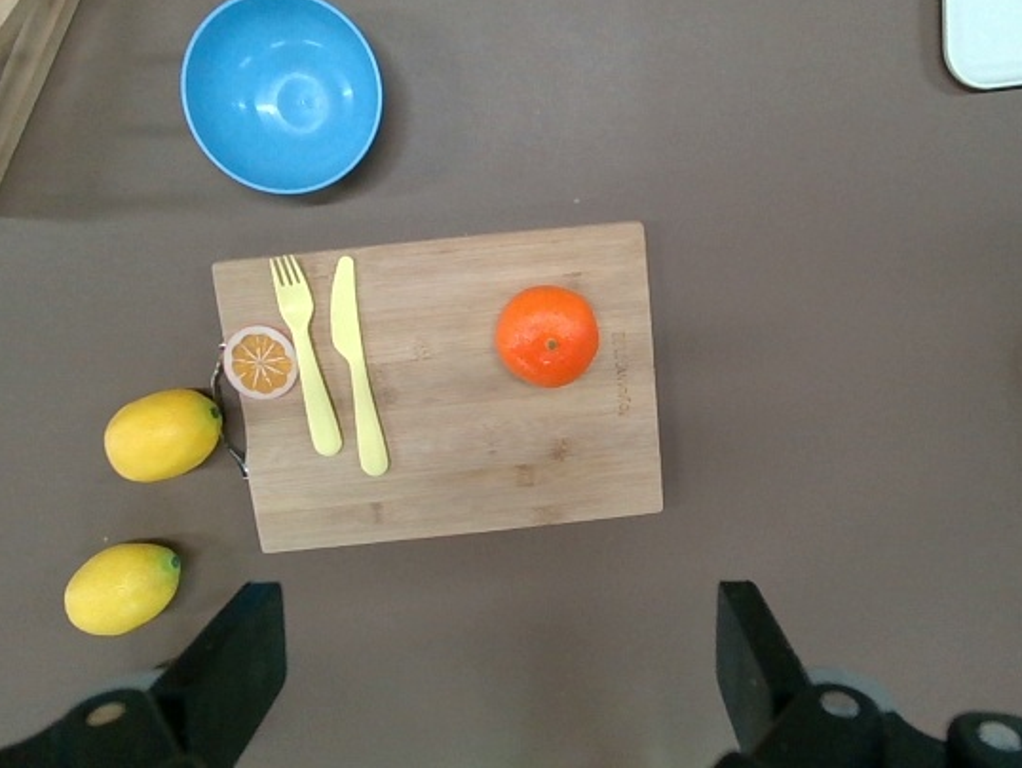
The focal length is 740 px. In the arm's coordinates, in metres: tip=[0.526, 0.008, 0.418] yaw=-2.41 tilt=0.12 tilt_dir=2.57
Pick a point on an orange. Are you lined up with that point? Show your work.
Orange: at (546, 326)
Where the gripper would land: (518, 302)
Gap right in the image ~ 0.019 m
Gap up in the image ~ -0.015 m
Image right, in the arm's axes = (cos(yaw), sin(yaw)) = (cos(-2.41), sin(-2.41)) = (-0.744, -0.668)
Image up, in the arm's axes = (-sin(yaw), cos(yaw)) = (0.668, -0.744)
Move = gap right * image right + gap up * image up = 0.019 * (-0.744, -0.668) + (-0.015) * (0.668, -0.744) = (-0.024, -0.002) m
Target = tip + move = (0.526, 0.008) + (-0.024, -0.002) = (0.502, 0.006) m
Distance to move = sqrt((-0.024)**2 + (-0.002)**2) = 0.024 m
Lined up (within 0.02 m)? 0.024 >= 0.02, so no
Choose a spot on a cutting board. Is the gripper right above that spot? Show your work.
Cutting board: at (494, 453)
Where the gripper would land: (518, 302)
Gap right in the image ~ -0.024 m
Gap up in the image ~ -0.128 m
Image right, in the arm's axes = (cos(yaw), sin(yaw)) = (cos(-2.41), sin(-2.41)) = (-0.744, -0.668)
Image up, in the arm's axes = (-sin(yaw), cos(yaw)) = (0.668, -0.744)
Move = gap right * image right + gap up * image up = -0.024 * (-0.744, -0.668) + (-0.128) * (0.668, -0.744) = (-0.068, 0.111) m
Target = tip + move = (0.526, 0.008) + (-0.068, 0.111) = (0.458, 0.119) m
Distance to move = sqrt((-0.068)**2 + 0.111**2) = 0.130 m
Lined up (within 0.02 m)? 0.130 >= 0.02, so no
